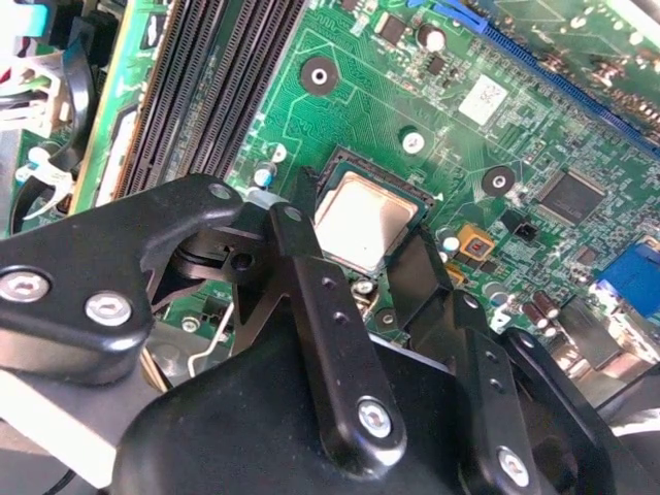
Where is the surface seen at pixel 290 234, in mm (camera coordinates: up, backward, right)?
(3, -102, -10)

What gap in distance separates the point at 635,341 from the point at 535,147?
0.094 meters

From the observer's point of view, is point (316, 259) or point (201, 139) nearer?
point (316, 259)

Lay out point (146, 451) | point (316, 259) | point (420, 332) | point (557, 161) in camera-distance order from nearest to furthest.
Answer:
point (146, 451) < point (316, 259) < point (420, 332) < point (557, 161)

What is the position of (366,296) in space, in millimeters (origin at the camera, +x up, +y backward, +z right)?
(-22, -176, 16)

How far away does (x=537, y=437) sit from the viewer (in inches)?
3.80

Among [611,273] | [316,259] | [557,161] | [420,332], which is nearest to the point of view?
[316,259]

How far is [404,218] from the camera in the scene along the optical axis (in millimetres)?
153

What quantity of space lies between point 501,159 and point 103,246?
0.431 feet

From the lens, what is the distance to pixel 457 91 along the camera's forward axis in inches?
5.31

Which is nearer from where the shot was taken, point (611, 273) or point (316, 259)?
point (316, 259)

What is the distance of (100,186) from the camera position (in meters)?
0.122

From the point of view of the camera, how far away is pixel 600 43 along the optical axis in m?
0.076

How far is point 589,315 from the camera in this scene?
0.171 m

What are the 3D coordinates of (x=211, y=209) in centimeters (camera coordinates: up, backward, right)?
(0.8, -9.5, -2.7)

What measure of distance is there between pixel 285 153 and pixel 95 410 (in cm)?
10.5

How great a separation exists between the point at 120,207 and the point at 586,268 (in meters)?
0.179

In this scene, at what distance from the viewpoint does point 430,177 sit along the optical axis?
0.151 m

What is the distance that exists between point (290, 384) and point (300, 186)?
7.9 centimetres

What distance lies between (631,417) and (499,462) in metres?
0.107

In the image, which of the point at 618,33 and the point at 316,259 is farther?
the point at 316,259

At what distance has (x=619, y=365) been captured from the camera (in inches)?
6.06

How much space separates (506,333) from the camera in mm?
119
